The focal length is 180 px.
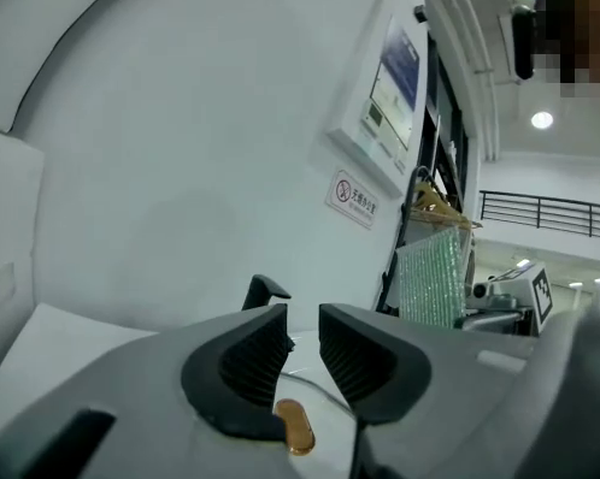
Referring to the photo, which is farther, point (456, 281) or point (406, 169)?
point (406, 169)

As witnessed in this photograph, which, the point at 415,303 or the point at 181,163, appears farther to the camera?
the point at 181,163

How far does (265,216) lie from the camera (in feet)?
1.274

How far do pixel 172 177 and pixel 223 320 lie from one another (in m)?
0.292

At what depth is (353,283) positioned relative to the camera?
0.620 metres

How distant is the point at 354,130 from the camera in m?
0.429

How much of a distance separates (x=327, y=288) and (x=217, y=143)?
1.548ft

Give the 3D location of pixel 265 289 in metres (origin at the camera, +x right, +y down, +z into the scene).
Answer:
(-0.055, 0.081, 0.287)

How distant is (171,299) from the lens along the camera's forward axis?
0.304m

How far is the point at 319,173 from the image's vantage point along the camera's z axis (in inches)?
17.73

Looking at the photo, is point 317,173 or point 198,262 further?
point 317,173

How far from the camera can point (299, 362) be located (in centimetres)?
38.5

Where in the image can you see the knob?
[294, 429]

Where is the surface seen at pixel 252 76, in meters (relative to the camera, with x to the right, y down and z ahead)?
(-0.102, -0.338, 0.285)

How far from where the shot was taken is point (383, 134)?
0.504 metres

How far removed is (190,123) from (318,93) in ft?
1.080

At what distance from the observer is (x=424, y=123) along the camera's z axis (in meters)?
1.452

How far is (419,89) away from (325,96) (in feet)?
2.293
